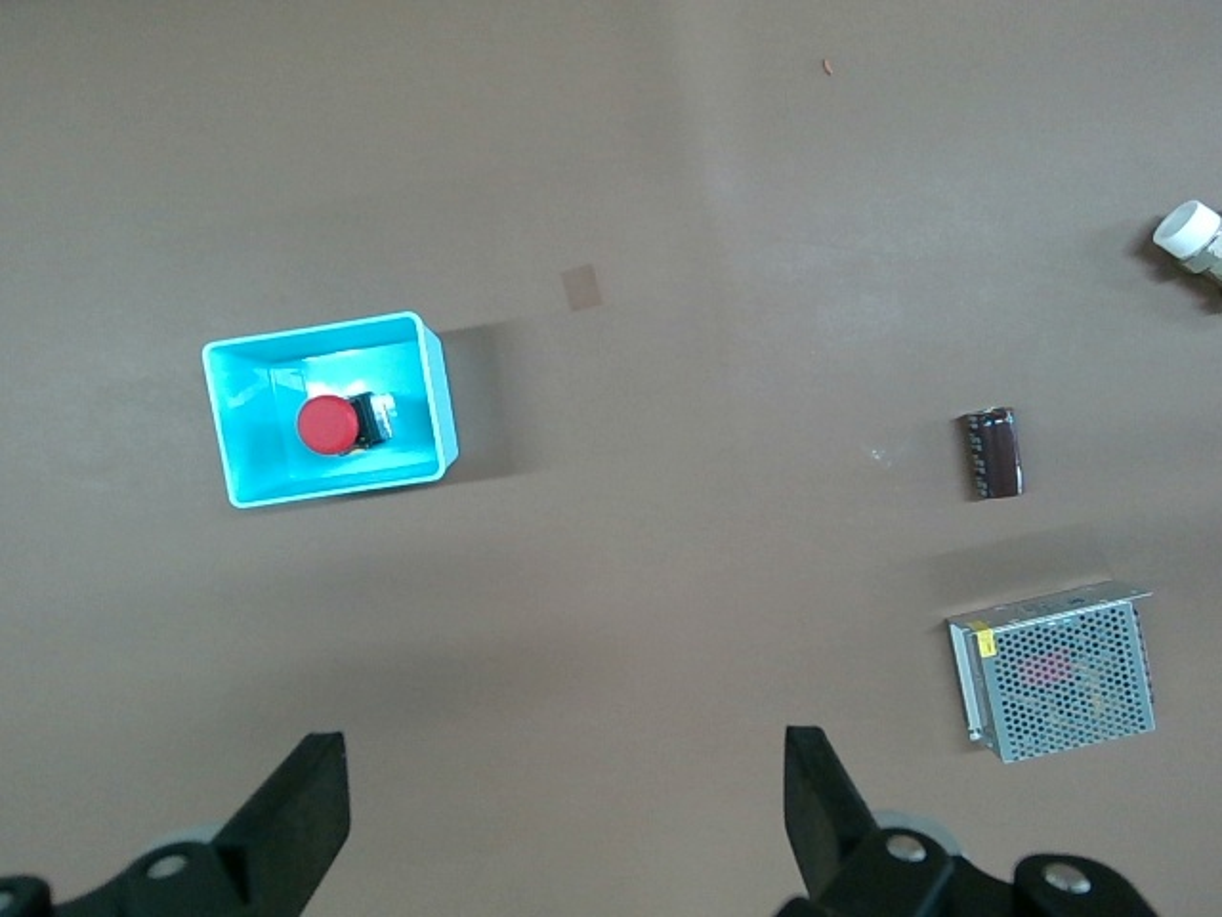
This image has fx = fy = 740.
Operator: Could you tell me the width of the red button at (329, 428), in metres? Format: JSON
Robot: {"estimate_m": 0.037}
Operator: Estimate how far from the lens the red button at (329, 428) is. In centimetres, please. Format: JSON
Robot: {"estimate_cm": 46.5}
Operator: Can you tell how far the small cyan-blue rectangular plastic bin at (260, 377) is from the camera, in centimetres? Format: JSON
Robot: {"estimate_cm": 52.3}
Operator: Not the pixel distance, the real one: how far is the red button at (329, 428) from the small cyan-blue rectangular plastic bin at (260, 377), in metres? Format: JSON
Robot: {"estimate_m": 0.101}
